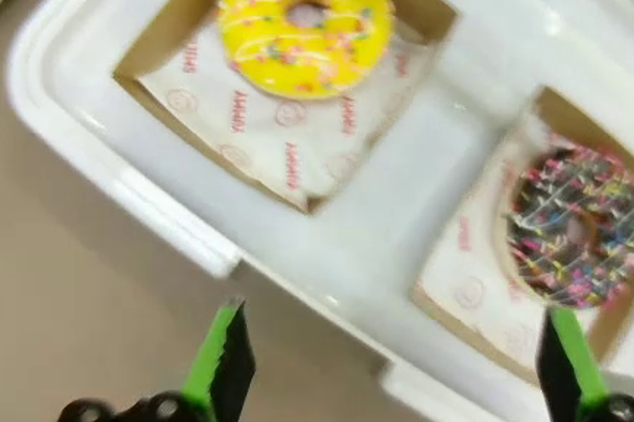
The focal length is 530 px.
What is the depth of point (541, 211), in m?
0.270
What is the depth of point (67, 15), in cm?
25.4
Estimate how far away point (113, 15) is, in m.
0.267
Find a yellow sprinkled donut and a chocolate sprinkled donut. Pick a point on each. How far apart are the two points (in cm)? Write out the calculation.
Yellow sprinkled donut: at (294, 62), depth ~ 25.8 cm
Chocolate sprinkled donut: at (576, 240), depth ~ 27.6 cm
Difference in the image plane ~ 17.7 cm
Depth difference = 27.6 - 25.8 = 1.8 cm
Distance = sqrt(difference in the image plane**2 + depth difference**2) = sqrt(17.7**2 + 1.8**2) = 17.8 cm
